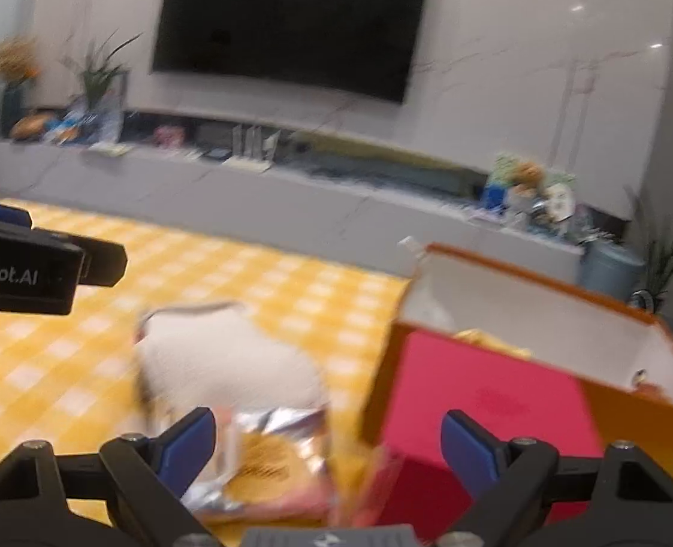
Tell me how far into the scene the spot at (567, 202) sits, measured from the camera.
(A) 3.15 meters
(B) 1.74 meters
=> (B) 1.74 meters
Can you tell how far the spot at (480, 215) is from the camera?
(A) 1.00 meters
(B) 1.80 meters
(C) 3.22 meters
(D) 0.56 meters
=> (B) 1.80 meters
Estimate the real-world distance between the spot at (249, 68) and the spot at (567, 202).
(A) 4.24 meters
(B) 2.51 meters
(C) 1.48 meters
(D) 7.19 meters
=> (C) 1.48 meters
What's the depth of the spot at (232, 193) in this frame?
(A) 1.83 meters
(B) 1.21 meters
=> (A) 1.83 meters
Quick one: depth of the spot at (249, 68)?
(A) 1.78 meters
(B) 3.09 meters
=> (A) 1.78 meters
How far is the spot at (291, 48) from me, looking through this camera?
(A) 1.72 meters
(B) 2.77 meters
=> (A) 1.72 meters
